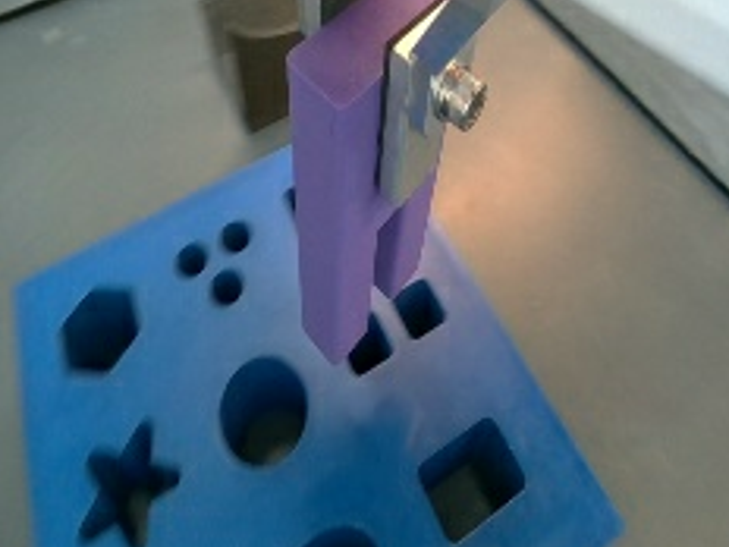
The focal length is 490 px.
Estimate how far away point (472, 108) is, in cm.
11.1
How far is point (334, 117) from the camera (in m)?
0.115
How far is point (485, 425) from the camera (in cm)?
23.7
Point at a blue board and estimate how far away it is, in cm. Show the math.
Location: (171, 372)
Edge pixels: (24, 397), (539, 391)
Span in the image = √((539 - 24)² + (397 - 391)²) = 515 px
True span ≈ 25.2 cm
Distance from the camera = focal length · true span / span in the image = 490 · 25.2 / 515 = 24.0 cm
